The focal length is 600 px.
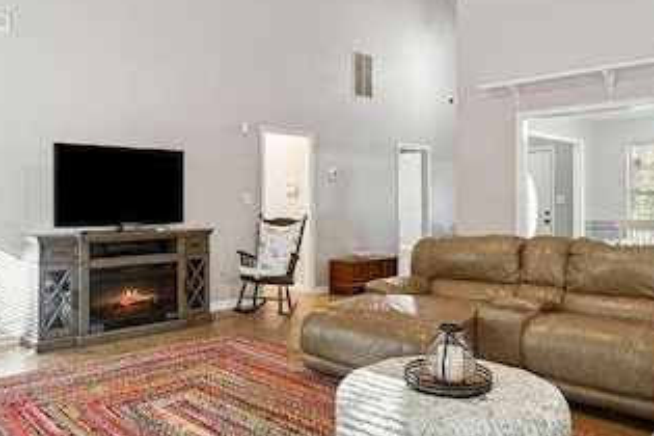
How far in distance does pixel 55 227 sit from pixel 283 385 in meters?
2.57

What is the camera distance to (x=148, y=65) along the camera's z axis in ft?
19.3

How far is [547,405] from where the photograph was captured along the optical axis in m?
2.36

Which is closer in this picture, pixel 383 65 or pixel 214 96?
pixel 214 96

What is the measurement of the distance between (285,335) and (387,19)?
516cm

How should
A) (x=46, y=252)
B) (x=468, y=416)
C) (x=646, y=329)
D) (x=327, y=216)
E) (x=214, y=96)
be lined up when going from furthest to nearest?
(x=327, y=216) → (x=214, y=96) → (x=46, y=252) → (x=646, y=329) → (x=468, y=416)

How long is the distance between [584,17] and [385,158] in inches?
149

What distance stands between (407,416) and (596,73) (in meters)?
3.87

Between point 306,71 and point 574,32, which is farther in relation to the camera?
point 306,71

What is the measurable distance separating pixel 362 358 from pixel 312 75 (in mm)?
4704

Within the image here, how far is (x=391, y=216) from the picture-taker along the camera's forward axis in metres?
8.63

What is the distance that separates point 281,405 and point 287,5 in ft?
17.2

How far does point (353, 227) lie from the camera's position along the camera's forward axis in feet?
26.6

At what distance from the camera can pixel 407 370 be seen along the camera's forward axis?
264 centimetres

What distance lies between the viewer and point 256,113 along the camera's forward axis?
6897mm

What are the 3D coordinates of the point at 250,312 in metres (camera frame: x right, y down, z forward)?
(-0.81, 0.98, 6.33)

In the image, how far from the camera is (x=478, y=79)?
584 cm

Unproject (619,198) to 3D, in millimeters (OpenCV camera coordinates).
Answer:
(4088, -288, 8453)

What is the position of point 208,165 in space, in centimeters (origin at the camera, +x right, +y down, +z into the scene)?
(-128, -58, 646)

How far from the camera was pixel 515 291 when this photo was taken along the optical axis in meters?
4.17

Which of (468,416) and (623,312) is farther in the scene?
(623,312)

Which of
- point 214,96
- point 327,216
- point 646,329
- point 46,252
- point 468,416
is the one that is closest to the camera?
point 468,416

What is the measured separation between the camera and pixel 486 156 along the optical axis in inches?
228
